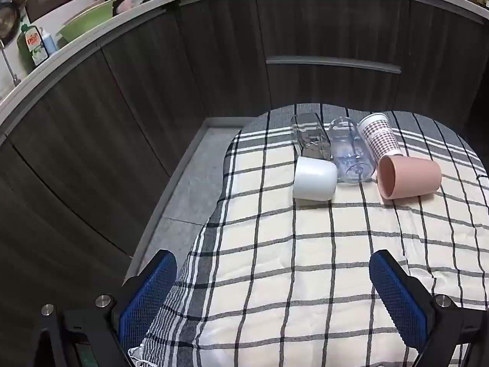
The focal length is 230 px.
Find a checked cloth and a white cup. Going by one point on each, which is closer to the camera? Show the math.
Checked cloth: at (272, 323), depth ≈ 27.2 cm
White cup: at (314, 175), depth ≈ 34.3 cm
Compare the depths: 27.2 < 34.3
Closer: checked cloth
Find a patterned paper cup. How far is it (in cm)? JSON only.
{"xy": [375, 129], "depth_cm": 39.6}
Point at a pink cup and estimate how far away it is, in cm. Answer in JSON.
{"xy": [403, 177], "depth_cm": 32.1}
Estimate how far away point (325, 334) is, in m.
0.25
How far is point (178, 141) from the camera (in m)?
1.02
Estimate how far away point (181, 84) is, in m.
0.95
